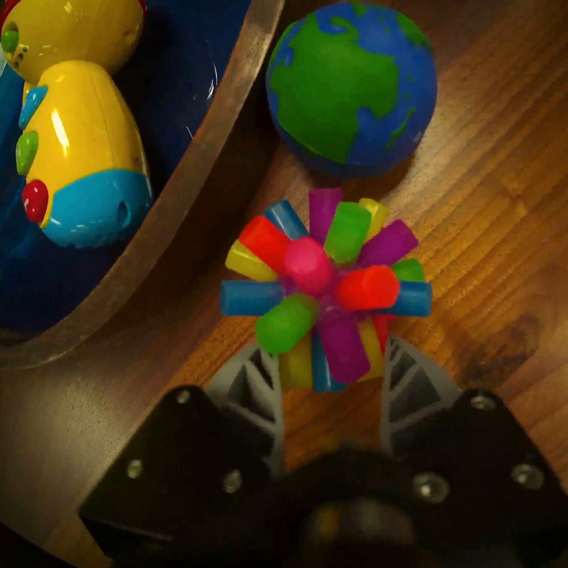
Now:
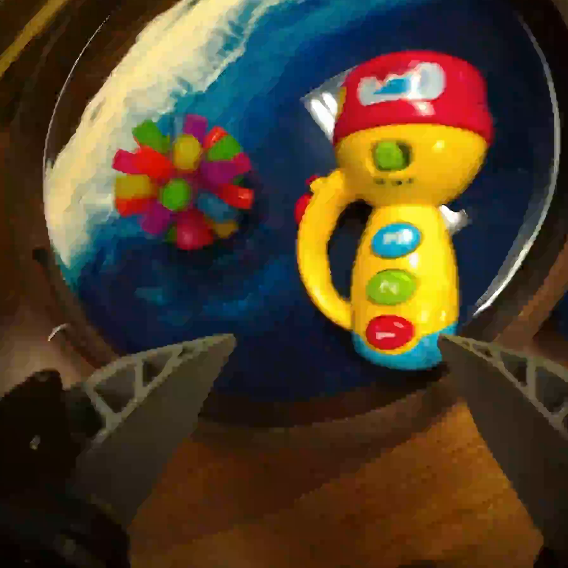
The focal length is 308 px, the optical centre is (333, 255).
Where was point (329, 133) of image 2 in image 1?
hidden
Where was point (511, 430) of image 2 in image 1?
on the gripper
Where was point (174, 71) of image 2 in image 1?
out of view
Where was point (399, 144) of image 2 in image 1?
[9, 28]
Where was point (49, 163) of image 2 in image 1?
out of view
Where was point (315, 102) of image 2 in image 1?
hidden
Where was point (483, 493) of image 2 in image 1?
[312, 408]
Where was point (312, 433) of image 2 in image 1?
[49, 341]
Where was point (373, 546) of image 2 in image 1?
hidden
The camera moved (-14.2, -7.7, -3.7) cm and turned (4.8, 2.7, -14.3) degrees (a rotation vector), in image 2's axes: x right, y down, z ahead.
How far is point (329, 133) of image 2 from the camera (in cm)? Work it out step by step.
Same point in image 1: hidden, so can't triangulate
Depth ≈ 20.0 cm
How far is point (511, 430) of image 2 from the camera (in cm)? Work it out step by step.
Same point in image 1: it moves with the camera, so can't triangulate
Depth ≈ 7.0 cm
